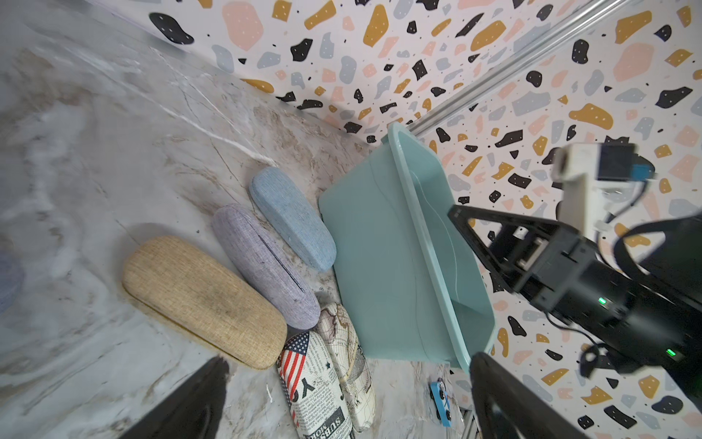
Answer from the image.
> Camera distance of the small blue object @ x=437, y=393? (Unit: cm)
50.4 cm
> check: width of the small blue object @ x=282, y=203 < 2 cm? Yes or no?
No
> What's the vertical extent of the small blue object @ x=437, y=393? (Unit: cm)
2.2 cm
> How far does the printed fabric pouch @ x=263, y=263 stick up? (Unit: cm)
6.0 cm
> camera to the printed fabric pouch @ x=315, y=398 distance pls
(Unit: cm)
27.1 cm
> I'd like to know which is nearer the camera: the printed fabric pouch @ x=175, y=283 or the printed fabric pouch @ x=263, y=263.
The printed fabric pouch @ x=175, y=283
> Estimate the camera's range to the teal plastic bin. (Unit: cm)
30.7 cm
